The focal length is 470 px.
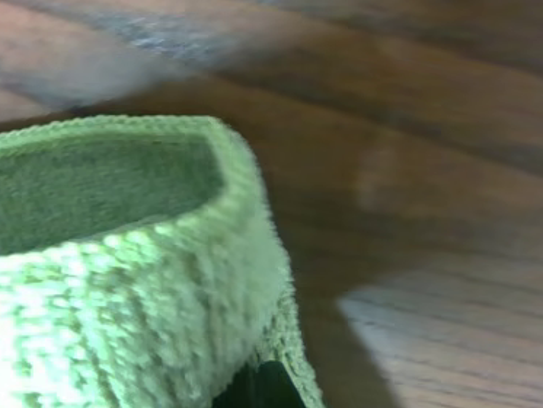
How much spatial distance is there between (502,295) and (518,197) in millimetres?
21

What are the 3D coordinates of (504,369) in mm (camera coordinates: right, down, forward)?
(50, 35, 101)

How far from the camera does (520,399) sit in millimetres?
103

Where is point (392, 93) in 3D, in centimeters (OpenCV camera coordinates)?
(2.1, -1.9, 8.3)

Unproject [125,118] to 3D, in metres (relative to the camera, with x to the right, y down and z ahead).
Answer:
(-0.029, -0.017, 0.094)

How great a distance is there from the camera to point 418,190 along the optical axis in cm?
8.9

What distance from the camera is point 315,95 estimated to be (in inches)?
3.37

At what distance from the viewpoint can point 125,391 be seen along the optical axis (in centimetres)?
8.4

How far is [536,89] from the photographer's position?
79 mm

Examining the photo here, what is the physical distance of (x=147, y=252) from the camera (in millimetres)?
81

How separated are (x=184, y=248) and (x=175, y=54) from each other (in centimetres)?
3.5

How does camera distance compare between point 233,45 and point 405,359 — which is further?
point 405,359

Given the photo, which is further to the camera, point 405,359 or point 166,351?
point 405,359

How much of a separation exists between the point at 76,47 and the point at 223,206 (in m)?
0.042

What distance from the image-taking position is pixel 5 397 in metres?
0.085

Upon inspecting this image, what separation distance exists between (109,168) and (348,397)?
7.6 cm

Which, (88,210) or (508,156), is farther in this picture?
(88,210)

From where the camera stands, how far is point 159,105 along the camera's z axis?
9.1 centimetres

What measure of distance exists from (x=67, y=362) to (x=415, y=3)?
0.279ft

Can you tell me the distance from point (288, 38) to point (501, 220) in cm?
5.1

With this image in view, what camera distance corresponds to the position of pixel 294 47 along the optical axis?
0.083 m
